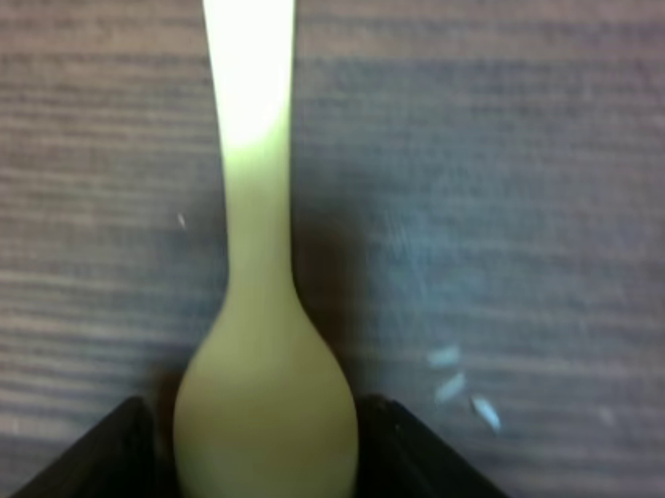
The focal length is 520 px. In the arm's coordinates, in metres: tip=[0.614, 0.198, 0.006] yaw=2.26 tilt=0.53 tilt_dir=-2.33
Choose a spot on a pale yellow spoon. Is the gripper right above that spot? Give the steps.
Pale yellow spoon: at (264, 416)
Where the gripper would land: (258, 427)
Gap right in the picture: about 0.002 m
Gap up in the picture: about 0.004 m
Picture right, in the arm's axes = (cos(yaw), sin(yaw)) = (cos(2.26), sin(2.26)) = (-0.636, 0.772)
Picture up, in the arm's axes = (-sin(yaw), cos(yaw)) = (-0.772, -0.636)
Move = gap right * picture right + gap up * picture up = 0.002 * (-0.636, 0.772) + 0.004 * (-0.772, -0.636) = (-0.004, -0.001) m
New position = tip + move = (0.614, 0.198) + (-0.004, -0.001) = (0.610, 0.197) m
Length of the move = sqrt((-0.004)^2 + (-0.001)^2) = 0.004 m
Lined up (within 0.02 m)? 0.004 < 0.02, so yes
